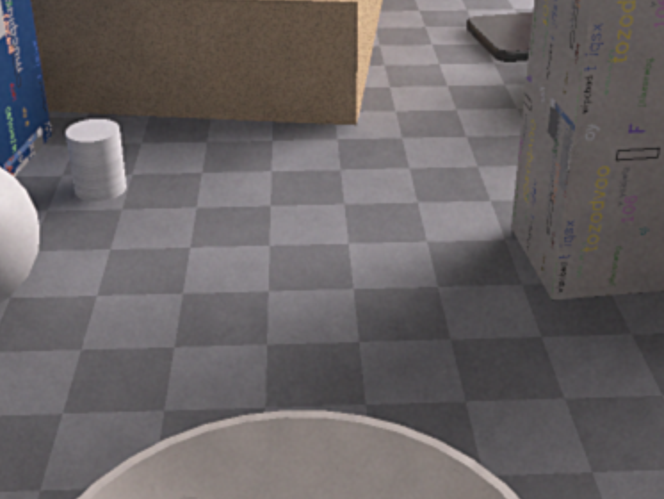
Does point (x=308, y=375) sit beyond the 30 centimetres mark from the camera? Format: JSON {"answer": true}
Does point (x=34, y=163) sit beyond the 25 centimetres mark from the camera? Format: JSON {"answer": true}
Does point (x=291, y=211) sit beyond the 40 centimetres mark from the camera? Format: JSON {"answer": true}
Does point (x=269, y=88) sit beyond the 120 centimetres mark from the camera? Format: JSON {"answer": false}
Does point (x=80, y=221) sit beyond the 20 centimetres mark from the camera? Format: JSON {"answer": true}
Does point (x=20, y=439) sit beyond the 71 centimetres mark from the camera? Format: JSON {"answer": false}
